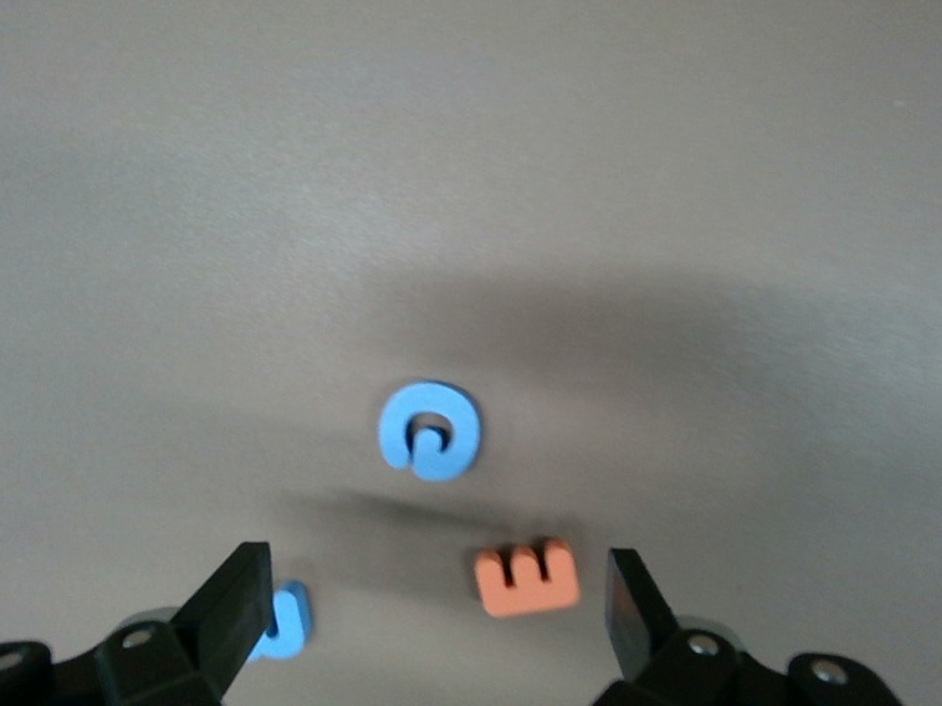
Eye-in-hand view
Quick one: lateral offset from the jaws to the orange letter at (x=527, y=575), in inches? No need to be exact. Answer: 1 inch to the right
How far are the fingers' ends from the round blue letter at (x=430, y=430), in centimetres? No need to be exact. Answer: Approximately 4 centimetres
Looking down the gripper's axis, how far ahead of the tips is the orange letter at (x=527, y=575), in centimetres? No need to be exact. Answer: Approximately 2 centimetres
